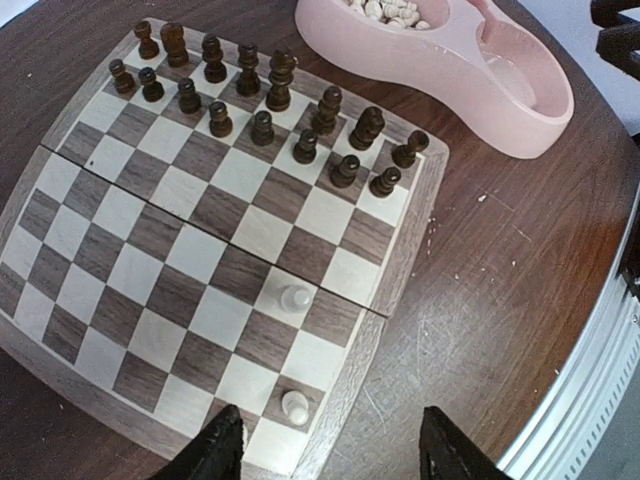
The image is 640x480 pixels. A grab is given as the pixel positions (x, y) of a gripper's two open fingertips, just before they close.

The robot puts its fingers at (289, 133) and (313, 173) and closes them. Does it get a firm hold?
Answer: Yes

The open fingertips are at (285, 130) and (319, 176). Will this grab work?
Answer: Yes

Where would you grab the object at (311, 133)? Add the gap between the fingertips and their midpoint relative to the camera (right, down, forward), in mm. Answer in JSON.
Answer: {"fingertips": [[280, 139], [325, 167]], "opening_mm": 35, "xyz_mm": [-17, -63, 213]}

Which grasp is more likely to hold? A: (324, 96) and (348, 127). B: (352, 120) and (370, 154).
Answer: B

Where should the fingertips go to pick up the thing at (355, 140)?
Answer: [[352, 119], [376, 152]]

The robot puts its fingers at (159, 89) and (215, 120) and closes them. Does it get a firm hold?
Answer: No

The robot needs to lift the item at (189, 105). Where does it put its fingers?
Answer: [[168, 103], [209, 96]]

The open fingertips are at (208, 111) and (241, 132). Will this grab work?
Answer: Yes

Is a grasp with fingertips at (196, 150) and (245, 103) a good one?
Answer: Yes

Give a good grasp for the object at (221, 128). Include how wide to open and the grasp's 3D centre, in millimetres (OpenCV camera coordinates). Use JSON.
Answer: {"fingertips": [[194, 132], [247, 120]], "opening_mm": 36, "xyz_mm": [-72, -82, 205]}

